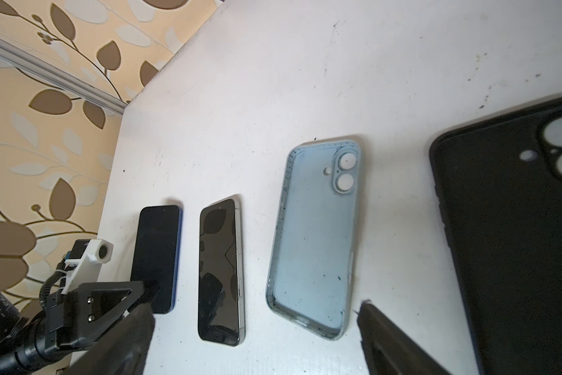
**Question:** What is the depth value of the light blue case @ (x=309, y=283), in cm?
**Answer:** 19.3 centimetres from the camera.

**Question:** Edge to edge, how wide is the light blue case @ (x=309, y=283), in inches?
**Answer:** roughly 2.9 inches

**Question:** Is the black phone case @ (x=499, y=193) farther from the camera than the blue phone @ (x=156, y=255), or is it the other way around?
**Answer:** My answer is the blue phone.

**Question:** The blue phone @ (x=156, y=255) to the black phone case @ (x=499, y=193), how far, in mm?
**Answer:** They're about 384 millimetres apart.

